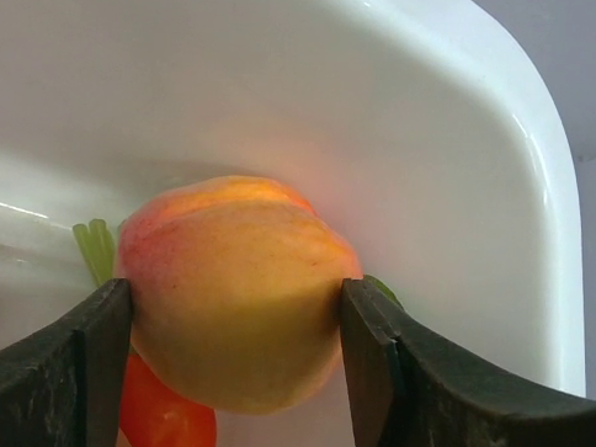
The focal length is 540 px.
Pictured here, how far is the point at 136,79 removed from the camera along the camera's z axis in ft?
0.466

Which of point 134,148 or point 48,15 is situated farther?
point 134,148

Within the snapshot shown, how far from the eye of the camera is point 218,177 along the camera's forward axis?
0.167 meters

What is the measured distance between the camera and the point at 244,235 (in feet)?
0.444

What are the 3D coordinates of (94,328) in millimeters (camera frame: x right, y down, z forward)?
(-40, 21, 102)

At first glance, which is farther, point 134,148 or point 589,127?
point 589,127

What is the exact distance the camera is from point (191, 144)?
0.170 m

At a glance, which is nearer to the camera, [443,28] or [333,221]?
[443,28]

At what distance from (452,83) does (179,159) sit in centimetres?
9.2

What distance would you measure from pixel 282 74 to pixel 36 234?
115mm

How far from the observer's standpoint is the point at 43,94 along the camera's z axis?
0.149 meters

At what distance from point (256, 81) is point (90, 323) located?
0.242 ft

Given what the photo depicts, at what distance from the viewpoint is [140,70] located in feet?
0.453

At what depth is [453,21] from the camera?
0.127 metres

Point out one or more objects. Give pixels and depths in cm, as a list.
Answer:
- pink-orange peach [237, 294]: 13.0 cm
- orange-red vegetable [170, 442]: 16.4 cm

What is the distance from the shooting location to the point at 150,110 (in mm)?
155

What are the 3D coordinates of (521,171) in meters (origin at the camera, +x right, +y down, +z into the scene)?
(0.057, -0.013, 0.141)

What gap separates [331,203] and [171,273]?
6.2 cm
